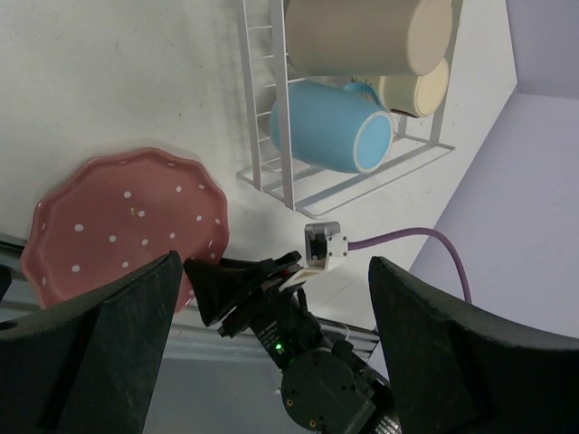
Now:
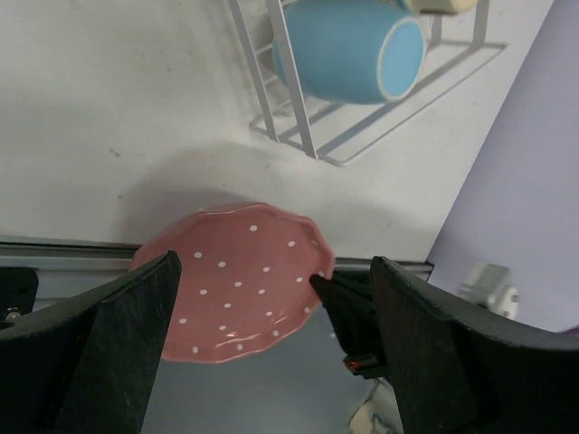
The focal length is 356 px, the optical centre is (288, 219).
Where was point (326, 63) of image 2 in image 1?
[313, 134]
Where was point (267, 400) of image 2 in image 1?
out of view
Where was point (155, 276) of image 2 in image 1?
on the gripper
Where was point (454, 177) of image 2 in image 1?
[406, 254]
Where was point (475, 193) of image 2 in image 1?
[423, 272]
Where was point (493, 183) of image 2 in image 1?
[439, 264]
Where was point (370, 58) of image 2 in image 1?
[350, 136]
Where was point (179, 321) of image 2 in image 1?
hidden
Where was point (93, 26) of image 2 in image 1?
[127, 69]
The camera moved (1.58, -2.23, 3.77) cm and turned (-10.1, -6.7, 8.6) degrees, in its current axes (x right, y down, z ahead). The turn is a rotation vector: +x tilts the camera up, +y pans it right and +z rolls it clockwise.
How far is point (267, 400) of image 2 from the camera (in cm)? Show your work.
In image 1: out of view, so can't triangulate
Depth by eye ≈ 62.0 cm
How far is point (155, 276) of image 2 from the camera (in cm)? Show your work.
In image 1: it moves with the camera, so can't triangulate
Depth by eye ≈ 12.3 cm
